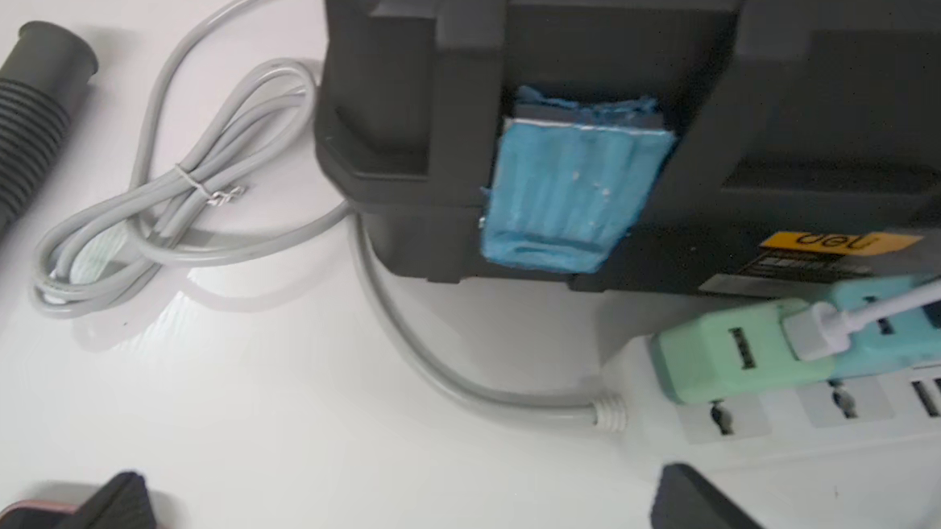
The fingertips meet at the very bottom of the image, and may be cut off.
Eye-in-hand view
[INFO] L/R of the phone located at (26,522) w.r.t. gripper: Left.
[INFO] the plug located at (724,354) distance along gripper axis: 8.7 centimeters.
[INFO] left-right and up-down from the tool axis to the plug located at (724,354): 11.5 centimeters right, 4.7 centimeters down.
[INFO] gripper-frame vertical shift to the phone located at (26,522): 12.4 centimeters down.
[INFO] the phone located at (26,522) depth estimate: 22.1 centimeters.
